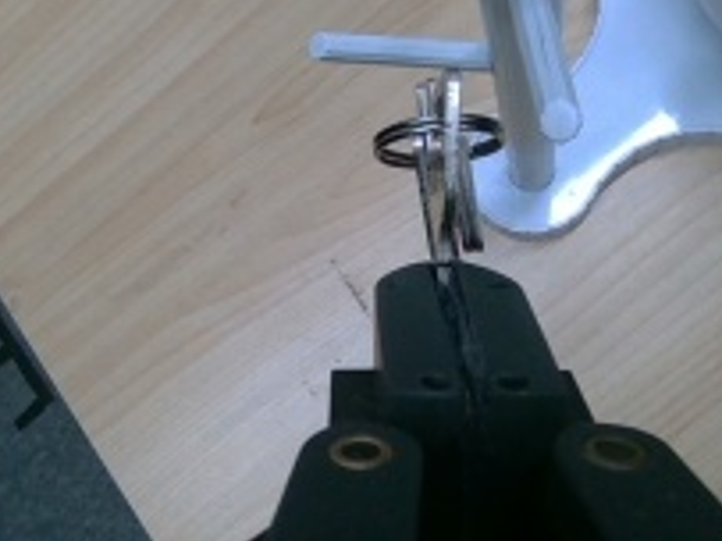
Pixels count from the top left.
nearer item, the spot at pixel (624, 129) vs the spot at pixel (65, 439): spot at pixel (624, 129)
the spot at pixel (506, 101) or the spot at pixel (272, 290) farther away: spot at pixel (272, 290)
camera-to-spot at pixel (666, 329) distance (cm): 32.4
